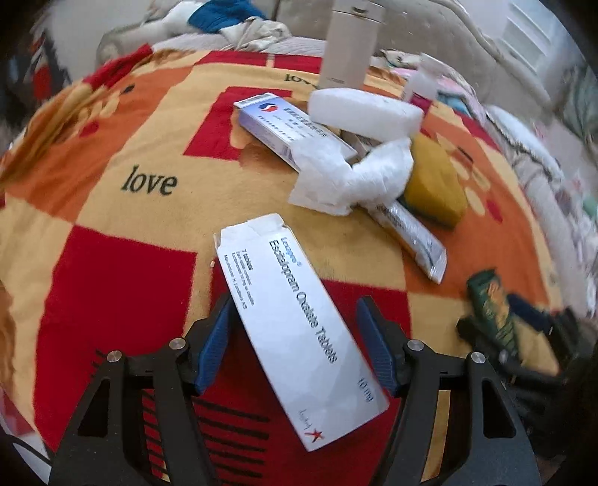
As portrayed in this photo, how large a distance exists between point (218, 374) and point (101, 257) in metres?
0.11

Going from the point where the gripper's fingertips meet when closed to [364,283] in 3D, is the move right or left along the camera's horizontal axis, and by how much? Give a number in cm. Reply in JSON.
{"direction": "right", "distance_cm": 4.2}

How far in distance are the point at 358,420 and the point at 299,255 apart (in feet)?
0.28

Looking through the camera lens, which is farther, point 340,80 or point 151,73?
point 151,73

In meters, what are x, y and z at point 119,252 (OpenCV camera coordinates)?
(-0.118, 0.005, 0.122)

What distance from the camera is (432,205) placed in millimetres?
151

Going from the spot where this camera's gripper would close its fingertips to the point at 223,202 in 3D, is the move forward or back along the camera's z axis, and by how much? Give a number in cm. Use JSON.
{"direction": "forward", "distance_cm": 2.1}

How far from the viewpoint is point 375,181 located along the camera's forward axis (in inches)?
5.09

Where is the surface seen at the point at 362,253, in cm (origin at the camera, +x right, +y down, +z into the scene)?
(4.3, 0.6, 14.6)

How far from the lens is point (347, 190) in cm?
13.2

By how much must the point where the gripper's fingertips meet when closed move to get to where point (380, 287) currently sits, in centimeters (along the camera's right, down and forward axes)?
(5.3, -0.8, 0.5)

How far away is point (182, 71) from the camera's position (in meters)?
0.27

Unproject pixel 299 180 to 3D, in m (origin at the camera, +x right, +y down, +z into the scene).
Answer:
(0.002, -0.041, 0.143)

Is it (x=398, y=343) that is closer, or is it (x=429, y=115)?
(x=398, y=343)

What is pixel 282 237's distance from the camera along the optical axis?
0.400ft

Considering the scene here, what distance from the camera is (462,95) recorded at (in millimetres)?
597

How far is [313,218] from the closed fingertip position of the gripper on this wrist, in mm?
59

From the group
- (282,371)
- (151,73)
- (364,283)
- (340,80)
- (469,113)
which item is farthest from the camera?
(469,113)

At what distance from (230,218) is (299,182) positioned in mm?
51

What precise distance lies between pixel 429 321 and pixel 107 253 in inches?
8.76

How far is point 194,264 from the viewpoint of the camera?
0.416 feet

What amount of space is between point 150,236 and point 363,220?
0.487 ft

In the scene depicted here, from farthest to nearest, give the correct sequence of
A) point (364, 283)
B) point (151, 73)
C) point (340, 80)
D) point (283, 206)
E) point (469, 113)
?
point (469, 113)
point (151, 73)
point (340, 80)
point (283, 206)
point (364, 283)

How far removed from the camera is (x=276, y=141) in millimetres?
171

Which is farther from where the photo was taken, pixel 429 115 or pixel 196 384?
pixel 429 115

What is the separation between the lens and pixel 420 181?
0.480ft

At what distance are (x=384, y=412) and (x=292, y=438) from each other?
0.05 metres
